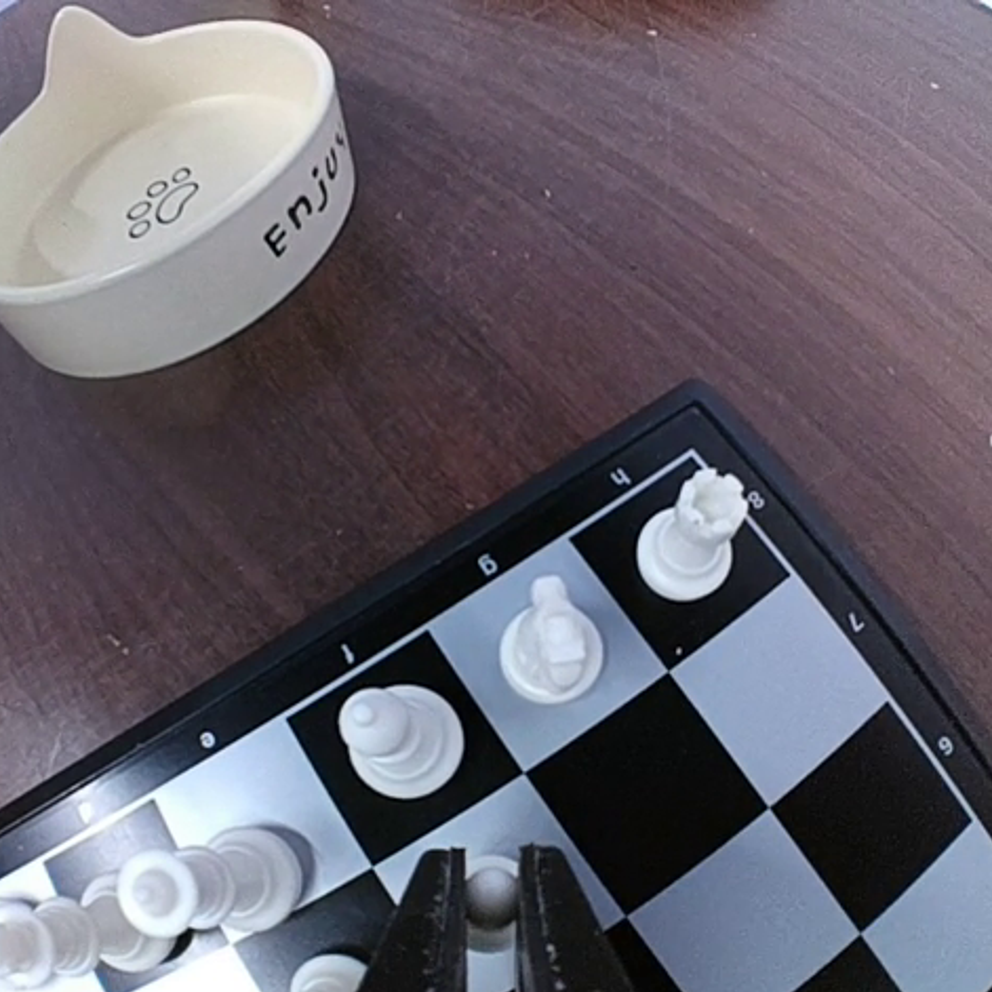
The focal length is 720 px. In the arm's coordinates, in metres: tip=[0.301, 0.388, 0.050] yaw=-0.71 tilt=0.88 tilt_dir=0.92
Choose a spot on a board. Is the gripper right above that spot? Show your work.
Board: pixel (786, 820)
Going straight down, the gripper lands at: (492, 881)
Offset right in the picture ≈ 0.050 m
Offset up in the picture ≈ 0.006 m
Picture right, in the arm's axes = (cos(yaw), sin(yaw)) = (cos(-0.71), sin(-0.71)) = (0.758, -0.652)
Picture up, in the arm's axes = (-sin(yaw), cos(yaw)) = (0.652, 0.758)
Move = offset right × picture right + offset up × picture up = 0.050 × (0.758, -0.652) + 0.006 × (0.652, 0.758) = (0.042, -0.028) m
Target = tip + move = (0.301, 0.388) + (0.042, -0.028) = (0.343, 0.360) m
Length of the move = √(0.042² + (-0.028)²) = 0.050 m
Lined up (within 0.02 m)? 0.050 ≥ 0.02, so no
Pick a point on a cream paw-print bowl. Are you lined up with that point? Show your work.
Cream paw-print bowl: pixel (167, 190)
Going straight down, the gripper lands at: (492, 881)
Offset right in the picture ≈ -0.102 m
Offset up in the picture ≈ 0.186 m
Picture right, in the arm's axes = (cos(yaw), sin(yaw)) = (cos(-0.71), sin(-0.71)) = (0.758, -0.652)
Picture up, in the arm's axes = (-sin(yaw), cos(yaw)) = (0.652, 0.758)
Move = offset right × picture right + offset up × picture up = -0.102 × (0.758, -0.652) + 0.186 × (0.652, 0.758) = (0.044, 0.207) m
Target = tip + move = (0.301, 0.388) + (0.044, 0.207) = (0.345, 0.595) m
Length of the move = √(0.044² + 0.207²) = 0.212 m
Lined up (within 0.02 m)? 0.212 ≥ 0.02, so no
